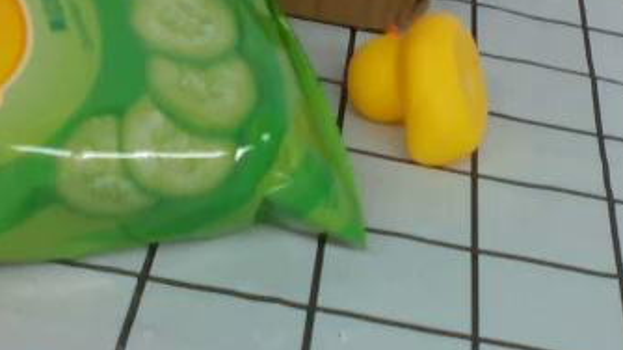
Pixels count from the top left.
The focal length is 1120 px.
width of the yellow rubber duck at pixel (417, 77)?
Side to side, the width of the yellow rubber duck at pixel (417, 77) is about 0.043 m.
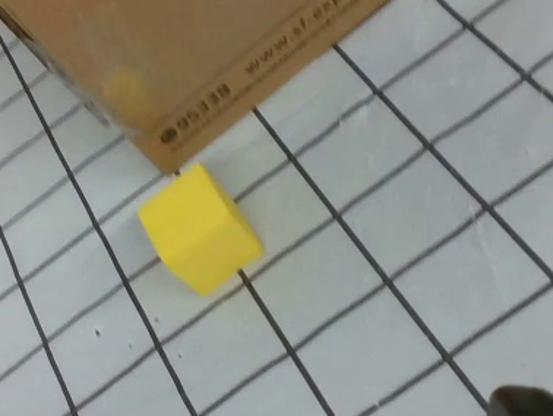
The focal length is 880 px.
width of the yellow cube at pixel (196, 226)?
Side to side, the width of the yellow cube at pixel (196, 226) is about 0.040 m.
